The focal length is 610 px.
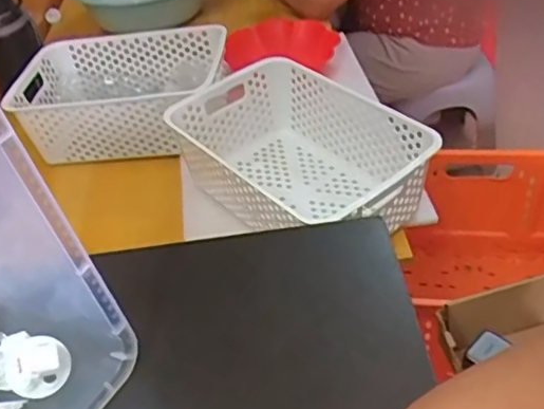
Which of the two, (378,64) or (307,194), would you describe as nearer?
(307,194)

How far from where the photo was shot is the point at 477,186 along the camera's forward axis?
1.248 m

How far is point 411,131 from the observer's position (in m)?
0.719

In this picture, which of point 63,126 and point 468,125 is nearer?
point 63,126

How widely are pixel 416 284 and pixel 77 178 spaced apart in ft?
2.481

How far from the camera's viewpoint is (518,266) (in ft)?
4.533

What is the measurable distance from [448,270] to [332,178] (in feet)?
2.154

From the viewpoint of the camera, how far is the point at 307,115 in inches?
34.12

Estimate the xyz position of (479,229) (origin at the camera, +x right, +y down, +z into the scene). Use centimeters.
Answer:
(45.7, 5.6, 133.5)

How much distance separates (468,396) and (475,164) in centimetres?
103.2

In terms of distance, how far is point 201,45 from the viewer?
0.981 metres

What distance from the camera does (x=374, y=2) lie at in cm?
127.6

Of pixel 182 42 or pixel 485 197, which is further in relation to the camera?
pixel 485 197

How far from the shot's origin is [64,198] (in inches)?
34.59

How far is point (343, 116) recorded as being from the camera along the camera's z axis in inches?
31.93

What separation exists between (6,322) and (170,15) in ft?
3.173

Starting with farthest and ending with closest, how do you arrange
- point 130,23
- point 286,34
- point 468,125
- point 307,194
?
point 468,125, point 130,23, point 286,34, point 307,194

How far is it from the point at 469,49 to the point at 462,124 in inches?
14.82

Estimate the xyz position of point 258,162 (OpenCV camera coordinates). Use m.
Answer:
(-0.020, -0.061, 0.875)

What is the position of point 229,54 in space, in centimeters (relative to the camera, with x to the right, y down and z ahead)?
(-8.0, -28.4, 115.6)

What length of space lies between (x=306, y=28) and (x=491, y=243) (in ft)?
2.126

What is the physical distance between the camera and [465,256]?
139.4 cm

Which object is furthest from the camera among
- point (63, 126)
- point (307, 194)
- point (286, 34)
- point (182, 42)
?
point (286, 34)
